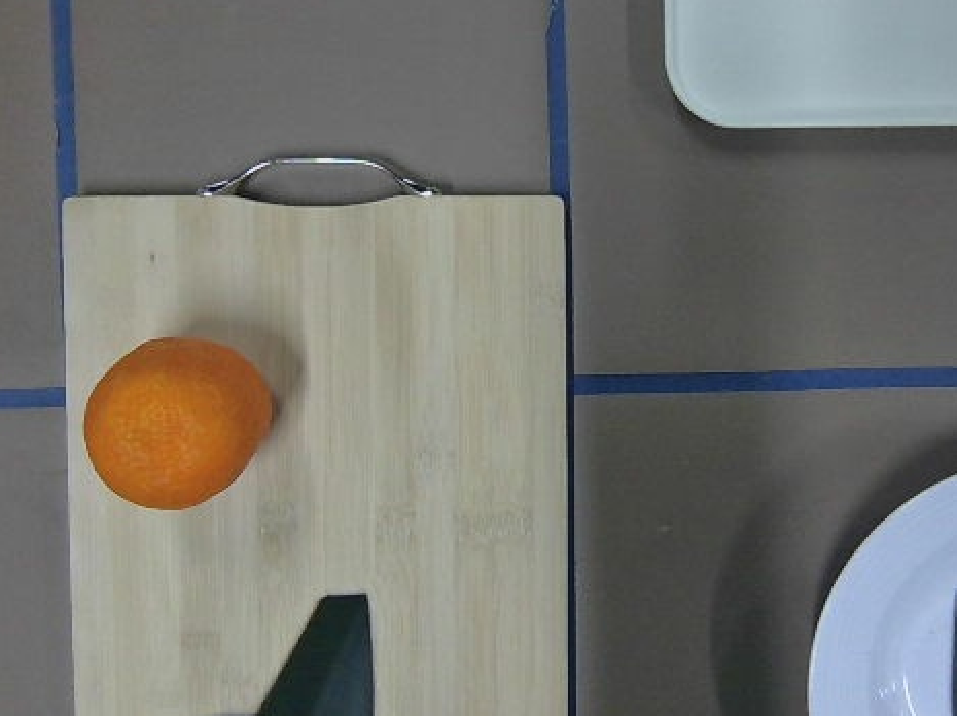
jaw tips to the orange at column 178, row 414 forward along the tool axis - 0.236 m.
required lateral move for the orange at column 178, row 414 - Left.
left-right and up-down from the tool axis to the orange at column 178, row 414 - Left 0.182 m, then down 0.028 m.
